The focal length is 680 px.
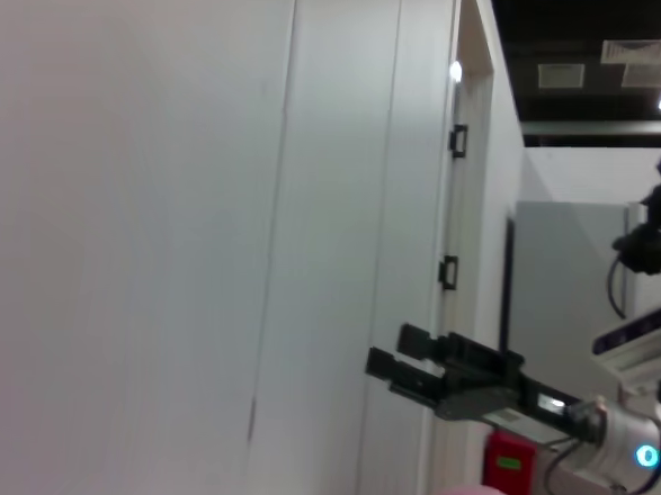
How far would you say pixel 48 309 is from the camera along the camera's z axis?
14.35 inches

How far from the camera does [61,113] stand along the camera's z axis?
0.362 m

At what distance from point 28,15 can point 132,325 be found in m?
0.189

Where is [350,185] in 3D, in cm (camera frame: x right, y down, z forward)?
(2.2, -6.9, 76.0)

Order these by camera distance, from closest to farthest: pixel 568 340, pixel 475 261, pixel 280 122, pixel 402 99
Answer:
pixel 280 122, pixel 402 99, pixel 475 261, pixel 568 340

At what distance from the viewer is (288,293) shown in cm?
63.2

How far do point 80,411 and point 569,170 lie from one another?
1.990 meters

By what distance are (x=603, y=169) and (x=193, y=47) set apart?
1.914 metres

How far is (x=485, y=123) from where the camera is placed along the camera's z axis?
1.441 meters

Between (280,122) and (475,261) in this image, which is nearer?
(280,122)

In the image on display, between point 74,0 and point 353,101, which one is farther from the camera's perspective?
point 353,101

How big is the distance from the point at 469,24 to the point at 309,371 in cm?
85.2

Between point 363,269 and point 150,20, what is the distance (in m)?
0.453

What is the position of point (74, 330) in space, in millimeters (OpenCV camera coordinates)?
(-143, 46, 383)

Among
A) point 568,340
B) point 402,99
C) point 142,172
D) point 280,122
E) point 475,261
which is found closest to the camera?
point 142,172

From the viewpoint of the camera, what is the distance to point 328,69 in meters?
0.681

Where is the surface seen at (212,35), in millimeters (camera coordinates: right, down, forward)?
(-84, -151, 487)

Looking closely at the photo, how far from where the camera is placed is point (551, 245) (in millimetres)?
1886

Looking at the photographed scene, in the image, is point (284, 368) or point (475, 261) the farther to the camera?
point (475, 261)

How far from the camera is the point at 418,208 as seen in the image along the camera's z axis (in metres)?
1.022

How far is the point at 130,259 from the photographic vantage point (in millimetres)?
421

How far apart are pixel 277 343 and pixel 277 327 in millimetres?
15

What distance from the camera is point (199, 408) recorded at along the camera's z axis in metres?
0.506
